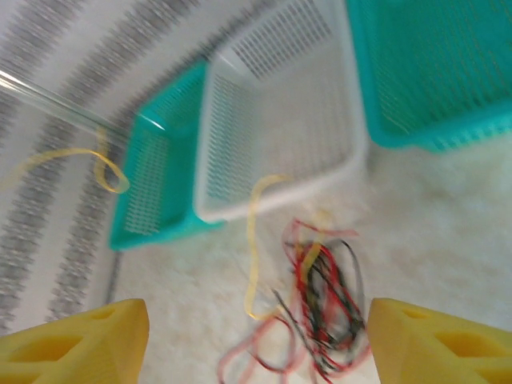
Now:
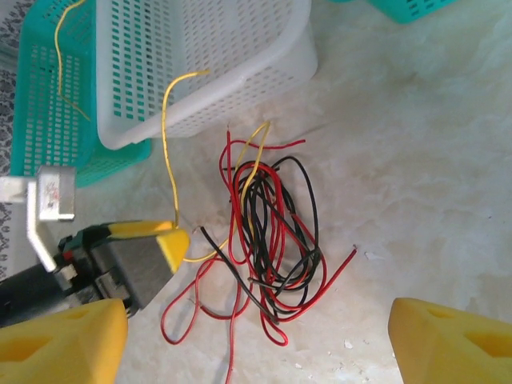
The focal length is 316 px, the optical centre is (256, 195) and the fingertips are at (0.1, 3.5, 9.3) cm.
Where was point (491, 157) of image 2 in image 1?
[503, 261]
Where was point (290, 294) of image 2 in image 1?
[338, 353]
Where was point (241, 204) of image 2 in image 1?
[304, 276]
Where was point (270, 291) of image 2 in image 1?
[322, 348]
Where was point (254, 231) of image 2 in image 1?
[311, 299]
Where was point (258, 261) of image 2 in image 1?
[313, 323]
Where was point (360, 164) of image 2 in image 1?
[399, 254]
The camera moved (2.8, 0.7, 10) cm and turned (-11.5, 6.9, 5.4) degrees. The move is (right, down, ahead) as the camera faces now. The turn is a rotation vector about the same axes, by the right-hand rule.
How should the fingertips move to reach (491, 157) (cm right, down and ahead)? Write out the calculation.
Match in image 1: (503, 261)
Lens distortion: small
Without the rotation = (503, 261) rotated by (11.5, -6.9, -5.4) degrees = (446, 174)
Disparity in x = 446 - 491 = -45 px
Pixels from centre = 446 - 256 = 190 px
Depth = (focal length * move right - pixels from centre * move ahead) / disparity = (316 * 2.8 - 190 * 10) / (-45) = (884.8 - 1900) / (-45) = -1015.2 / (-45) = 22.6 cm
Right of the camera ~ 17.1 cm
Down from the camera ~ -2.8 cm
From the fingertips = (right, down, depth) - fingertips = (17.1, -2.8, 22.6) - (0.1, 3.5, 9.3) = (17.0, -6.3, 13.3) cm
Would closing now pinch that exact spot? no
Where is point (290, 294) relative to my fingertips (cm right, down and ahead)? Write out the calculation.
Match in image 1: (338, 353)
Lens distortion: small, but the point shifts too little to triangulate reliably
Depth by eye ~ 30.3 cm
Right of the camera = (x - centre x) * depth / focal length = (290 - 256) * 30.3 / 316 = 3.3 cm
Down from the camera = (y - centre y) * depth / focal length = (294 - 195) * 30.3 / 316 = 9.5 cm
From the fingertips = (right, down, depth) - fingertips = (3.3, 9.5, 30.3) - (0.1, 3.5, 9.3) = (3.2, 6.0, 21.0) cm
Would closing now pinch that exact spot? no
